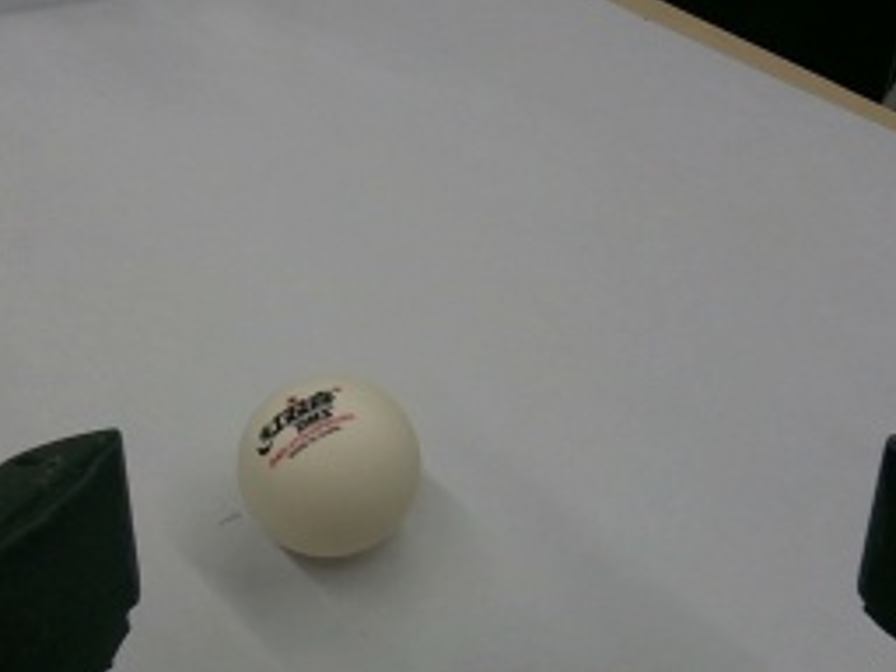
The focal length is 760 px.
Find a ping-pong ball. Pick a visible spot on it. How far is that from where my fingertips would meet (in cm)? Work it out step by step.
Where the fingertips would meet: pixel (492, 470), depth ≈ 11.2 cm
Ping-pong ball: pixel (327, 446), depth ≈ 14.8 cm
Forward = object depth − fingertip depth = 14.8 − 11.2 = 3.6 cm
Right of the fingertips ≈ -2.9 cm
Down from the fingertips ≈ -0.2 cm
Total distance = √(forward² + right² + down²) = √(3.6² + (-2.9)² + (-0.2)²) = 4.6 cm
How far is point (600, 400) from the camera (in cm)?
22.3
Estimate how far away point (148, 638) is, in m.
0.156
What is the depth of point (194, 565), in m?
0.169
